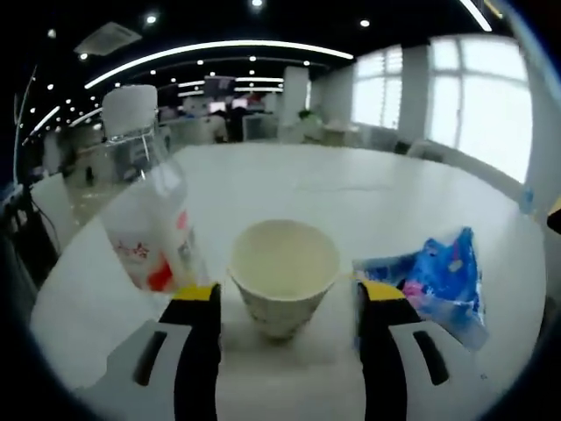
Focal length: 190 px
Guess how far the blue-and-white plastic packet at pixel (438, 276) is from the lens. Use a full sentence. -> Relative to the camera, the blue-and-white plastic packet at pixel (438, 276) sits at a depth of 4.7 in.
I want to know how far the white table at pixel (369, 189) is from the camera. Use a full sentence. -> From where the picture was taken, the white table at pixel (369, 189) is about 17.1 in away.
Could you check which is nearer to the camera, point (301, 54) or point (371, 89)? Use a full sentence. -> Looking at point (301, 54) and point (371, 89), what sits nearer the lens is point (371, 89).
What is the depth value of point (399, 302)? Use a full sentence. -> Seen from the camera, point (399, 302) lies at a depth of 2.9 in.
What's the camera depth reading for point (373, 117)? Tell me briefly. -> Measured from the camera, point (373, 117) is 127.9 in away.
how far between the white table at pixel (369, 189) and point (407, 210)
Use a full sentence. -> In the real scene, the white table at pixel (369, 189) and point (407, 210) are separated by 4.7 in, point to point.
Which one's nearer, point (407, 210) or point (152, 210)? Use a full sentence. -> Looking at point (407, 210) and point (152, 210), what sits nearer the lens is point (152, 210).
What is the distance between the camera and point (244, 345)? Use a full sentence. -> Seen from the camera, point (244, 345) lies at a depth of 4.5 in.
